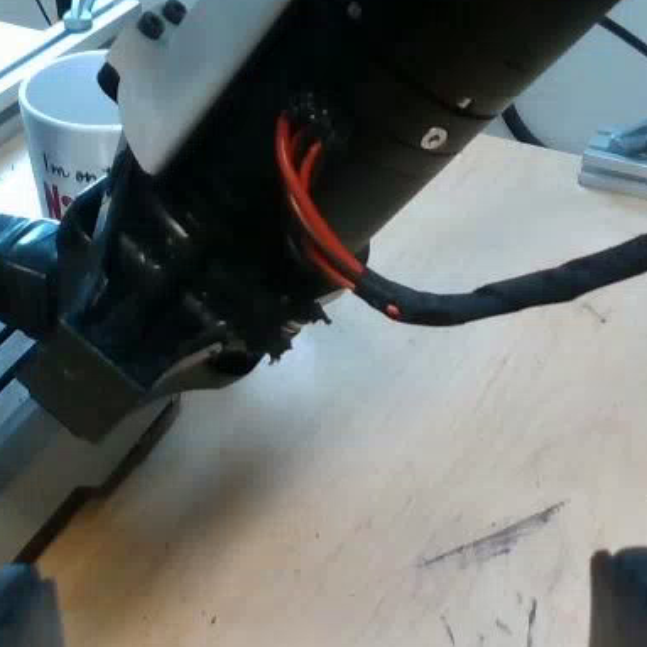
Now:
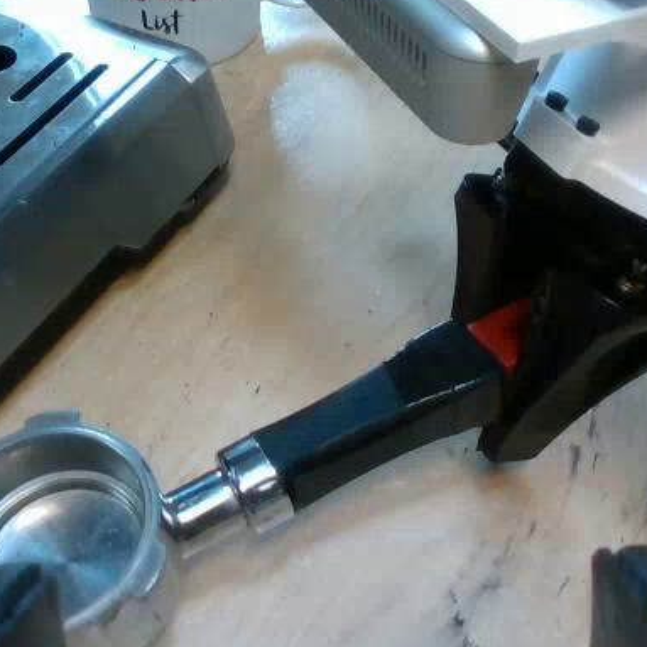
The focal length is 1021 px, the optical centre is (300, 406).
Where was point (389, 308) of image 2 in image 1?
[334, 531]
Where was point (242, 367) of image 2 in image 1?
[198, 597]
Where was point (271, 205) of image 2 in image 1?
[220, 432]
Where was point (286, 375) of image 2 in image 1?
[240, 604]
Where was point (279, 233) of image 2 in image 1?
[229, 460]
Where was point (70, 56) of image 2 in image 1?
hidden
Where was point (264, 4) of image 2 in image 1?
hidden
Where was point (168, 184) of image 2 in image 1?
[124, 424]
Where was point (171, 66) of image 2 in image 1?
hidden
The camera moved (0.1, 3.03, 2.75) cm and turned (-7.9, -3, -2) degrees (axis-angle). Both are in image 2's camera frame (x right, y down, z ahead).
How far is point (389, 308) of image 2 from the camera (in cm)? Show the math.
Same point in image 1: (334, 531)
Lens distortion: small
Without the rotation = (334, 531) rotated by (7.9, 3, 2) degrees = (385, 392)
Parallax in y = 392 - 308 = 84 px
Pixels from centre = 392 - 406 = -14 px
Depth = (focal length * move down - pixels from centre * move ahead) / parallax = (1021 * 3.03 - (-14) * 2.75) / 84 = (3093.63 - (-38.5)) / 84 = 3132.13 / 84 = 37.3 cm
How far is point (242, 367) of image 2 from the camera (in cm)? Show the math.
Same point in image 1: (198, 597)
Lens distortion: small
Without the rotation = (198, 597) rotated by (7.9, 3, 2) degrees = (249, 451)
Parallax in y = 451 - 367 = 84 px
Pixels from centre = 451 - 406 = 45 px
Depth = (focal length * move down - pixels from centre * move ahead) / parallax = (1021 * 3.03 - 45 * 2.75) / 84 = (3093.63 - 123.75) / 84 = 2969.88 / 84 = 35.4 cm
